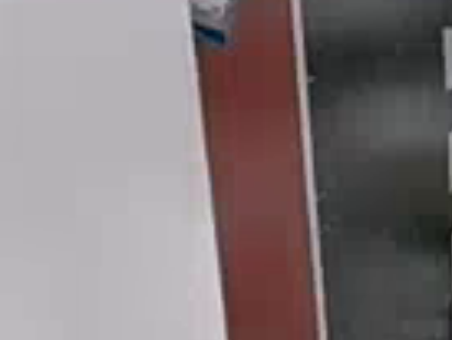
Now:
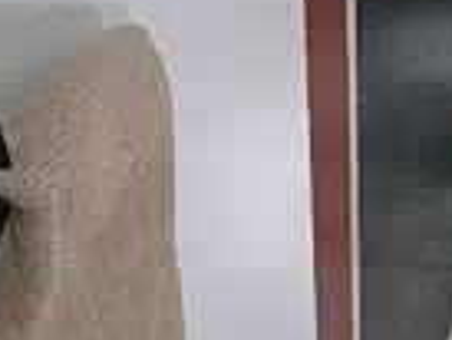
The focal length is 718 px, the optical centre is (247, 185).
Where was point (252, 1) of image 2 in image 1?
[153, 312]
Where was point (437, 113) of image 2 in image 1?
[398, 194]
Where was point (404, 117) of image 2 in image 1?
[365, 203]
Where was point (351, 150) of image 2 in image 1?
[313, 245]
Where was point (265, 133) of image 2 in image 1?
out of view
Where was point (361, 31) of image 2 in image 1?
[316, 126]
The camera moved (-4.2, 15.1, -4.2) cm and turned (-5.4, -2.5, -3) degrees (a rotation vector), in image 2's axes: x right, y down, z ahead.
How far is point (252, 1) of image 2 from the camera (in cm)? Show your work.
Match in image 1: (153, 312)
Lens distortion: small
With the camera's turn undone = (153, 312) rotated by (5.4, 2.5, 3) degrees = (181, 239)
Parallax in y = 239 - 1 = 238 px
Pixels from centre = 239 - 185 = 54 px
Depth = (focal length * move down - pixels from centre * move ahead) / parallax = (718 * 15.1 - 54 * (-4.2)) / 238 = (10841.8 - (-226.8)) / 238 = 11068.6 / 238 = 46.5 cm
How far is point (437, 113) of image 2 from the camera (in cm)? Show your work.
Match in image 1: (398, 194)
Lens distortion: small
With the camera's turn undone = (398, 194) rotated by (5.4, 2.5, 3) degrees = (433, 135)
Parallax in y = 135 - 113 = 22 px
Pixels from centre = 135 - 185 = -50 px
Depth = (focal length * move down - pixels from centre * move ahead) / parallax = (718 * 15.1 - (-50) * (-4.2)) / 22 = (10841.8 - 210) / 22 = 10631.8 / 22 = 483.3 cm
